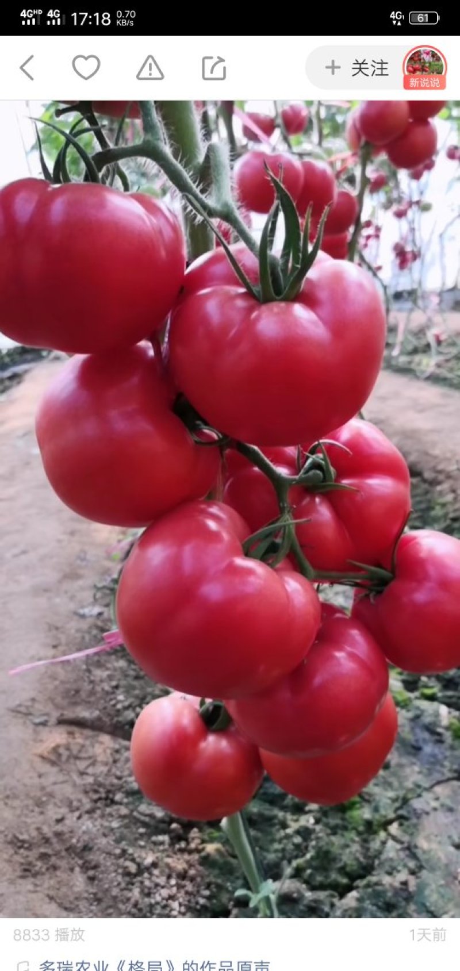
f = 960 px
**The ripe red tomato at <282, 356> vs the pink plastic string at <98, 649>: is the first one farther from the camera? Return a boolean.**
false

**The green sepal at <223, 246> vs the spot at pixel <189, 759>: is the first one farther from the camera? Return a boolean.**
false

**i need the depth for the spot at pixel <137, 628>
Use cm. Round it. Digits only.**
39

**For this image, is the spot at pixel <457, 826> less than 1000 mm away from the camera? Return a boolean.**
true

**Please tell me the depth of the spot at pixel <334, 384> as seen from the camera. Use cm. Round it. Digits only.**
35

